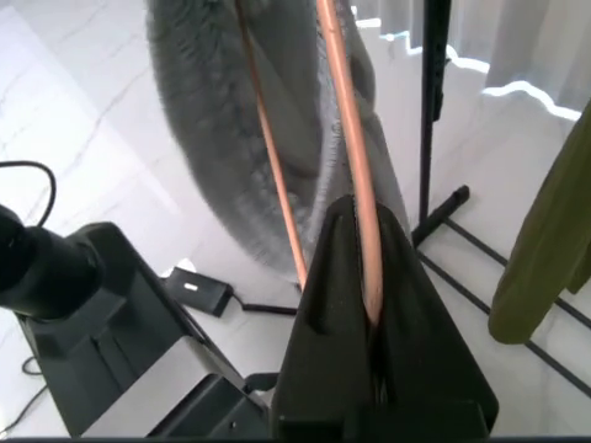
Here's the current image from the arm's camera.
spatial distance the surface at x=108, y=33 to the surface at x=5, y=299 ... 2.19 m
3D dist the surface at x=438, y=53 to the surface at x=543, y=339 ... 0.75 m
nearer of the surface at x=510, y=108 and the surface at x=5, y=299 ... The surface at x=5, y=299
